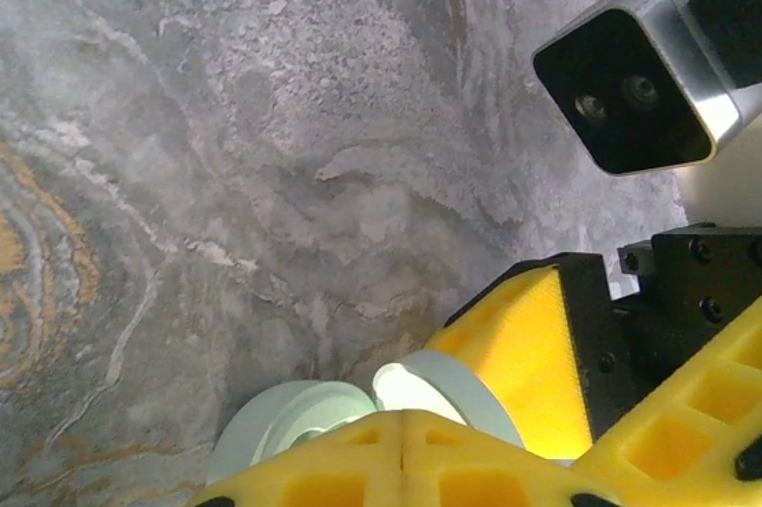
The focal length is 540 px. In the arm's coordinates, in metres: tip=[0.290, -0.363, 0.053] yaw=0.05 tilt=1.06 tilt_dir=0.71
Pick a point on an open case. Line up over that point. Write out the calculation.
Open case: at (288, 417)
Spot straight below the gripper: (398, 440)
Gap right in the image ≈ -0.006 m
Gap up in the image ≈ 0.003 m
Image right, in the arm's axes = (cos(yaw), sin(yaw)) = (cos(0.05), sin(0.05)) = (0.999, 0.050)
Image up, in the arm's axes = (-sin(yaw), cos(yaw)) = (-0.050, 0.999)
Move = gap right × image right + gap up × image up = -0.006 × (0.999, 0.050) + 0.003 × (-0.050, 0.999) = (-0.006, 0.003) m
New position = tip + move = (0.290, -0.363) + (-0.006, 0.003) = (0.284, -0.360) m
Length of the move = √((-0.006)² + 0.003²) = 0.007 m
Lined up before moving (within 0.02 m)? 0.007 < 0.02, so yes
